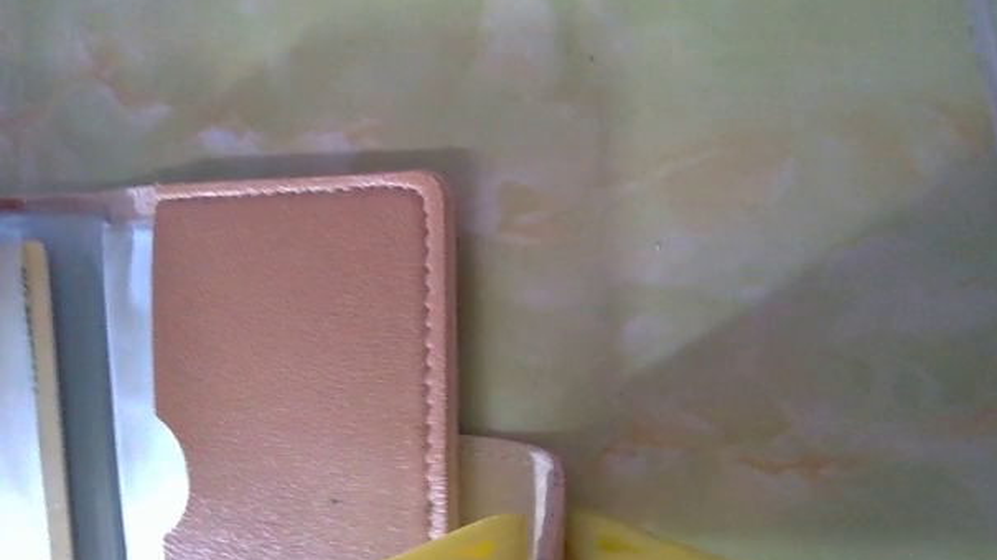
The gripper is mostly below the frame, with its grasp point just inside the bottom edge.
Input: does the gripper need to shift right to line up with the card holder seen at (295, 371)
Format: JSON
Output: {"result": false}
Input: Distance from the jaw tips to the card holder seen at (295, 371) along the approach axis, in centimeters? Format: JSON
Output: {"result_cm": 2.1}
